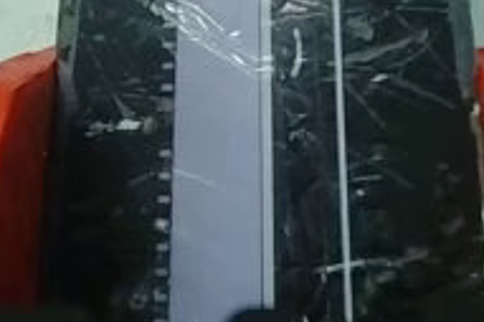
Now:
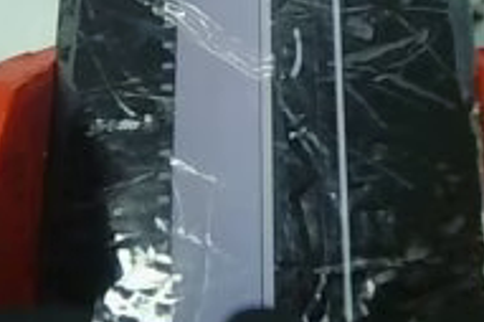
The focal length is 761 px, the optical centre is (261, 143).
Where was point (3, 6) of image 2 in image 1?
out of view
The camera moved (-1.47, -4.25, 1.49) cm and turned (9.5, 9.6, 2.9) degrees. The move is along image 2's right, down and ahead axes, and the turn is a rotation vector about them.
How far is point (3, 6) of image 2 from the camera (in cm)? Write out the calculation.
Same point in image 1: out of view, so can't triangulate
Depth ≈ 13.8 cm
